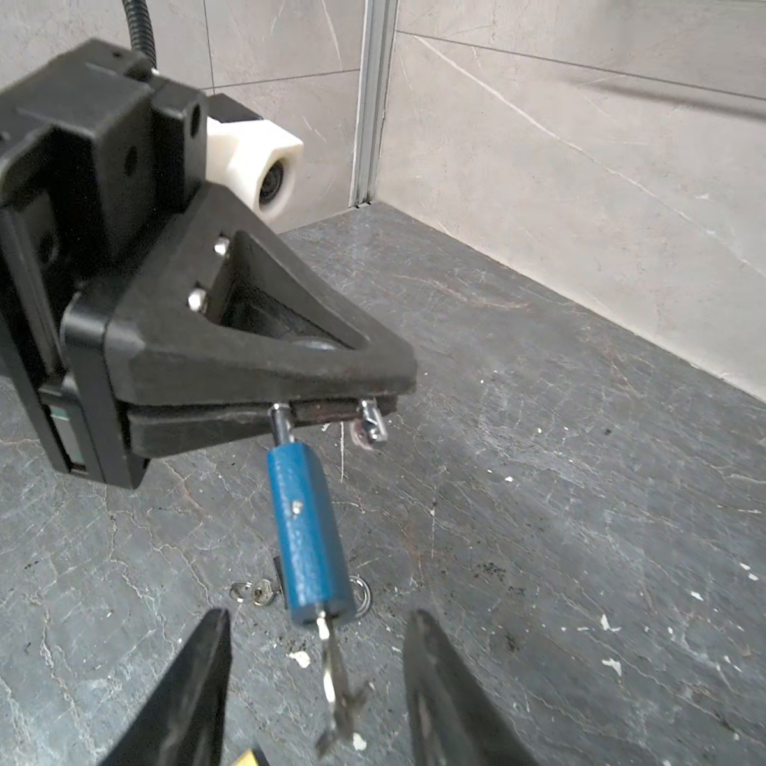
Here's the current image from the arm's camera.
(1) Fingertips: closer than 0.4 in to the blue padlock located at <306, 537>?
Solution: Nope.
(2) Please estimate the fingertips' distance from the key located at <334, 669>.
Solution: 15 mm.
